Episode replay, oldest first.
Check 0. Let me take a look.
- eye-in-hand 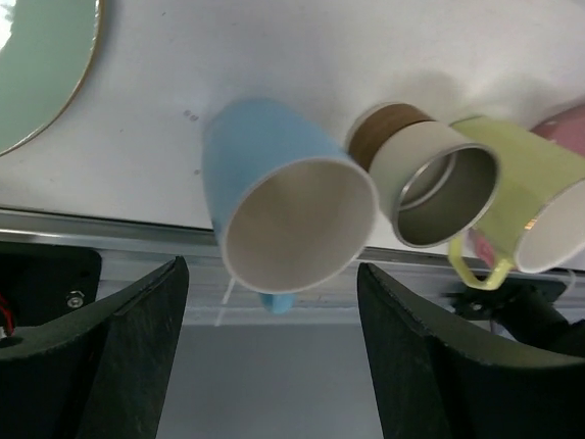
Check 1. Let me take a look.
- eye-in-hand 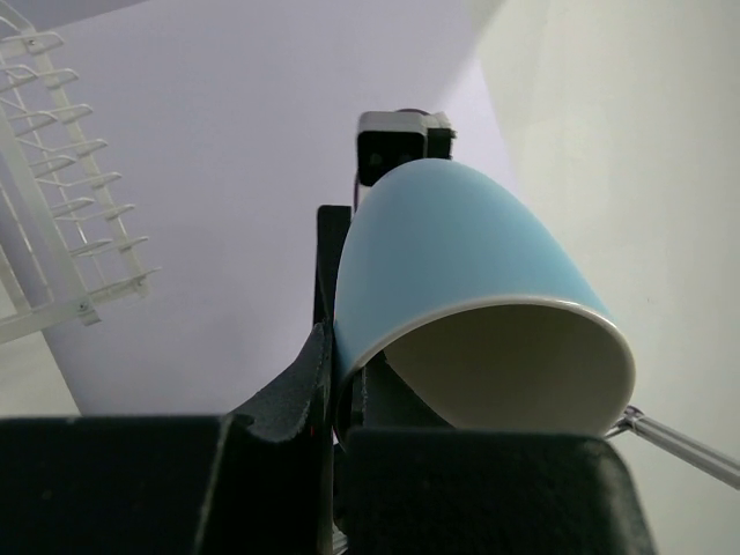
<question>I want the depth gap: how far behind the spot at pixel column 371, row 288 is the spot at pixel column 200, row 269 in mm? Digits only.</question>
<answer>664</answer>
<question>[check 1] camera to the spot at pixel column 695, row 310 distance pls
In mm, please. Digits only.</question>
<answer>1061</answer>
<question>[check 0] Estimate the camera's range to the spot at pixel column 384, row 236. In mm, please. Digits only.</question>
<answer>380</answer>
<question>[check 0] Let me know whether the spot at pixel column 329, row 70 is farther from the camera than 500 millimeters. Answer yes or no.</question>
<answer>no</answer>
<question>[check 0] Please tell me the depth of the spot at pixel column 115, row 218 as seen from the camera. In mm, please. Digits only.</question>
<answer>274</answer>
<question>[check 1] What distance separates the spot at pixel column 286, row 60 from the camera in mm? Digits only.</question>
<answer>787</answer>
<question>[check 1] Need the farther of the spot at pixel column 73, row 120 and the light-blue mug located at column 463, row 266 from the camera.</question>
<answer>spot at pixel column 73, row 120</answer>
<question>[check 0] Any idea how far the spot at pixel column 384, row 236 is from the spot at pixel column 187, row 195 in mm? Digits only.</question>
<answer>192</answer>
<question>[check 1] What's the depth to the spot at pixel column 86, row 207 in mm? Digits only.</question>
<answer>739</answer>
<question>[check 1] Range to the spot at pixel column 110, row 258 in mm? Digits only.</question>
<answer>757</answer>
